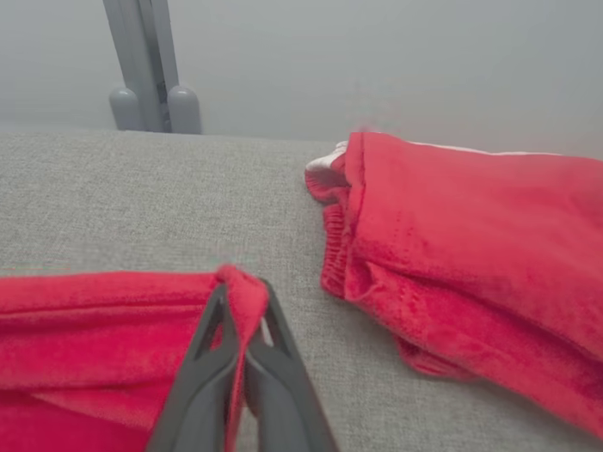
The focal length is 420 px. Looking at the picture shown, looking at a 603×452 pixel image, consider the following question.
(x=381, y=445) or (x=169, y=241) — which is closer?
(x=381, y=445)

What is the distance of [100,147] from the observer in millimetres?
262

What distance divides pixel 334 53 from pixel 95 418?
0.463 metres

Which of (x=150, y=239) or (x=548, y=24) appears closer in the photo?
(x=150, y=239)

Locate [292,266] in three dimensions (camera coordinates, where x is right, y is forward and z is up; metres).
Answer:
(-0.004, 0.196, -0.019)

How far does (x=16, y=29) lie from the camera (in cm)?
48.1

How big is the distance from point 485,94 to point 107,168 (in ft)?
1.437

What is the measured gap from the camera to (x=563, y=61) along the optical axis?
492mm

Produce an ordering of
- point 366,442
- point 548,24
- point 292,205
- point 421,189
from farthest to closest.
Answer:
point 548,24 → point 292,205 → point 421,189 → point 366,442

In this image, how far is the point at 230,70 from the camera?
0.521 metres

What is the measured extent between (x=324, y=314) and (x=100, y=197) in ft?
0.456

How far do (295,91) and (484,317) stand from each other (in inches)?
17.24

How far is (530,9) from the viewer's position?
0.459 m

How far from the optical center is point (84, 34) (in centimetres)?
48.6

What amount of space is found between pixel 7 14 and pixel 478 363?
597 mm

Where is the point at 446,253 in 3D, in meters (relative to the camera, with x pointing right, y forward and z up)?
(0.045, 0.142, -0.009)

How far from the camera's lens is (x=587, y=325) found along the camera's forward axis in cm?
13.5

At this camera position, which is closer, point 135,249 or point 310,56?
point 135,249

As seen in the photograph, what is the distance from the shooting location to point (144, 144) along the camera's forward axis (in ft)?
0.877

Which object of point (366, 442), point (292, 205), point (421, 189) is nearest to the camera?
point (366, 442)

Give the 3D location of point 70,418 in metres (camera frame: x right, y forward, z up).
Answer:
(-0.078, 0.130, -0.066)

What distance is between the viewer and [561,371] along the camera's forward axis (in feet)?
0.468

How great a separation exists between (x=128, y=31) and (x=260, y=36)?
0.154 m
